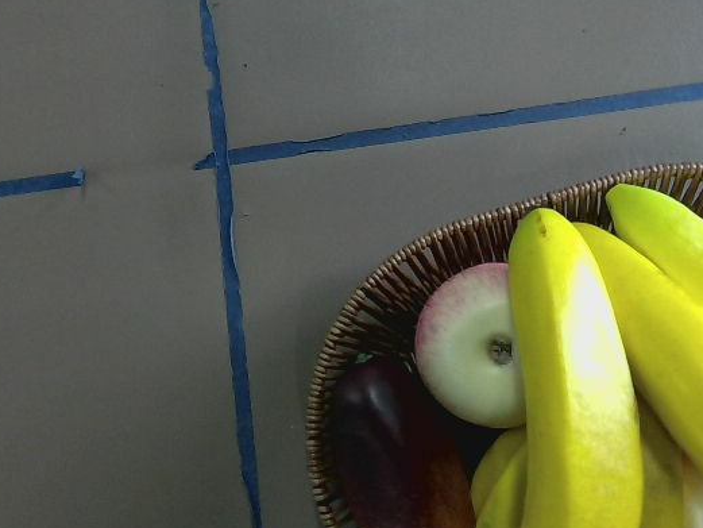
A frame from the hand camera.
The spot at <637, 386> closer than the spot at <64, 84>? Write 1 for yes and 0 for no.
1
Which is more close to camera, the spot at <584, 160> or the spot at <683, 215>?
The spot at <683, 215>.
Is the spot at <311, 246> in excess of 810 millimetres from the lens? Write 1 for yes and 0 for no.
0
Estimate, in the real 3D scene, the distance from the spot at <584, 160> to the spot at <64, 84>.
330 millimetres.
